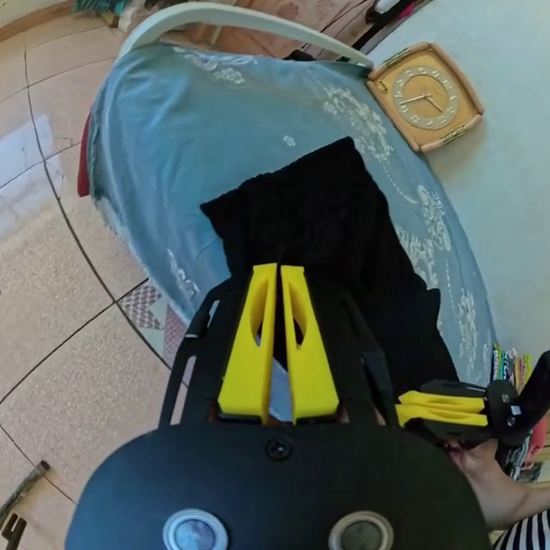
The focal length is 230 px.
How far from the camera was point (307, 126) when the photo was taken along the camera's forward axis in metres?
0.448

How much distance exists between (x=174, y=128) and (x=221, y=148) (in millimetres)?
75

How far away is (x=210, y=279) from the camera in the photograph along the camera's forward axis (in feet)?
0.992

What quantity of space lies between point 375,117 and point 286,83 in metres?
0.472

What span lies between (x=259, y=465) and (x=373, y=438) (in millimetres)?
30

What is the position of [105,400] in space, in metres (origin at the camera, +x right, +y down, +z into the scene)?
(-0.612, 0.448, 0.620)

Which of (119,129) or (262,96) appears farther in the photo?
(262,96)

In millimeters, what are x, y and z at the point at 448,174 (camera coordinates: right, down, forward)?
(925, -537, 952)

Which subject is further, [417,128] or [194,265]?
[417,128]

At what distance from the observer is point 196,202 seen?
0.910ft

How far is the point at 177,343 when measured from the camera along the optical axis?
2.661 ft

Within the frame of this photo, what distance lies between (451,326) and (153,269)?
0.910 meters

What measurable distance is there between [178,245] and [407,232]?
0.589 metres

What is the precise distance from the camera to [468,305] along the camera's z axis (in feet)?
2.659

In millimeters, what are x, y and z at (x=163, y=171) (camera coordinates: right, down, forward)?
(-148, -136, 267)

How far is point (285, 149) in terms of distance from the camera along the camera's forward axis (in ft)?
1.256

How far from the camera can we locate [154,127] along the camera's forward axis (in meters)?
0.260

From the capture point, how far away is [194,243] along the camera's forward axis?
0.290 metres

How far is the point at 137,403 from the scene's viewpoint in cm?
68.2

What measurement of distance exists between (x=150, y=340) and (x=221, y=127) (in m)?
0.754

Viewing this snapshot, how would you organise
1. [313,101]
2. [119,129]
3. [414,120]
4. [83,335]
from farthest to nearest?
1. [414,120]
2. [83,335]
3. [313,101]
4. [119,129]

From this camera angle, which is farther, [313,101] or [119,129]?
[313,101]

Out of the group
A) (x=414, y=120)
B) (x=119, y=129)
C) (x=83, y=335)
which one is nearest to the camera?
(x=119, y=129)
